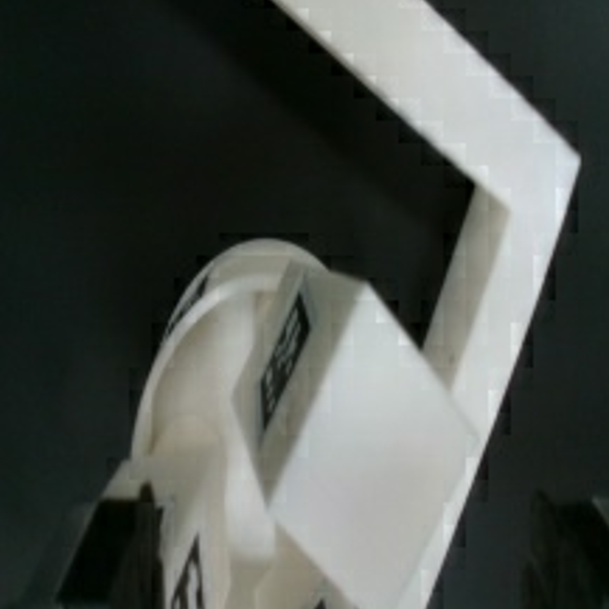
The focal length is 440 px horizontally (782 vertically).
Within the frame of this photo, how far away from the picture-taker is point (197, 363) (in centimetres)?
18.2

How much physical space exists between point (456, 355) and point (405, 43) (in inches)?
2.79

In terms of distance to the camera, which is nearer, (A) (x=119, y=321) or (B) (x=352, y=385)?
(B) (x=352, y=385)

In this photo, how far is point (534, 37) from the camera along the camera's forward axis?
0.180 m

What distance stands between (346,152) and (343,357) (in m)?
0.099

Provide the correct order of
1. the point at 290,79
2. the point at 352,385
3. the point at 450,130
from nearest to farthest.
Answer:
the point at 352,385, the point at 450,130, the point at 290,79

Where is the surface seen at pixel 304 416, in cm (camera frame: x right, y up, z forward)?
(0.0, -1.4, 9.5)

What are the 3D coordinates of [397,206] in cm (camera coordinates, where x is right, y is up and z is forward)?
(3.9, 2.4, 18.7)

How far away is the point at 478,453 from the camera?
0.578 ft

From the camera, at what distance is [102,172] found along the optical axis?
0.176 metres

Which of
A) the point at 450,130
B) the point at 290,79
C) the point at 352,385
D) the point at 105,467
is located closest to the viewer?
the point at 352,385

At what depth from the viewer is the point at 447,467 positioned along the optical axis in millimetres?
100

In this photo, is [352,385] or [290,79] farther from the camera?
[290,79]

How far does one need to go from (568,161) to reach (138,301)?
16.9 centimetres

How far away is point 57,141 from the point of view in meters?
0.172

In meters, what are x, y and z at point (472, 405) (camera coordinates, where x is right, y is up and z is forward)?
(0.066, -0.022, 0.173)

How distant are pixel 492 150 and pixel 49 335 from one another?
178 mm

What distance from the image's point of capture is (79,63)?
0.168 m

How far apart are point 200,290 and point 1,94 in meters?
0.085

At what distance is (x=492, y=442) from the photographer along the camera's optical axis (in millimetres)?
212

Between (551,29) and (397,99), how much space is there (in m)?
0.081

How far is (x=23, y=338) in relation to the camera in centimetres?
18.5

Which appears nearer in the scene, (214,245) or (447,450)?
(447,450)
